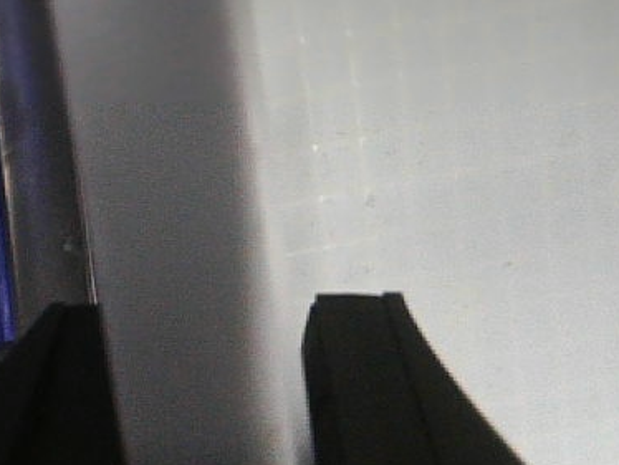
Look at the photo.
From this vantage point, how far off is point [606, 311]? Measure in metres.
That's 0.325 m.
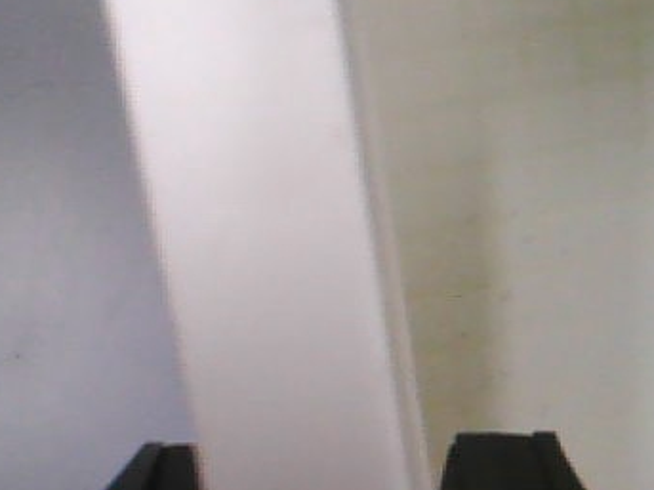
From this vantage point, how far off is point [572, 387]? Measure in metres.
That's 0.295 m.
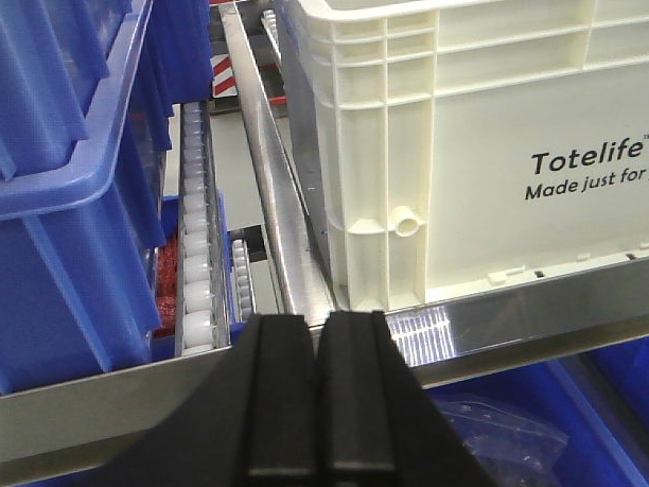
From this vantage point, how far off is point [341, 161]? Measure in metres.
That's 0.318 m.
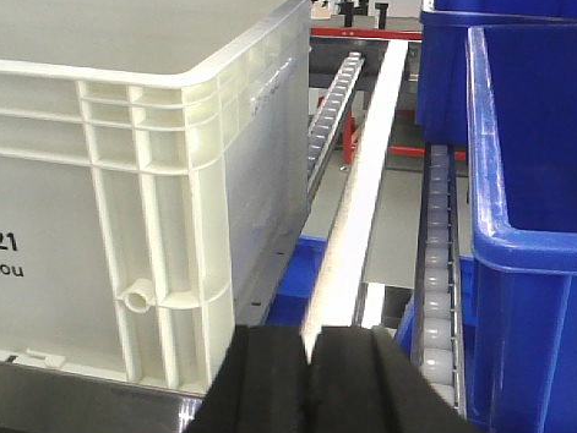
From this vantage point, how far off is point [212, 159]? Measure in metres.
That's 0.337 m.
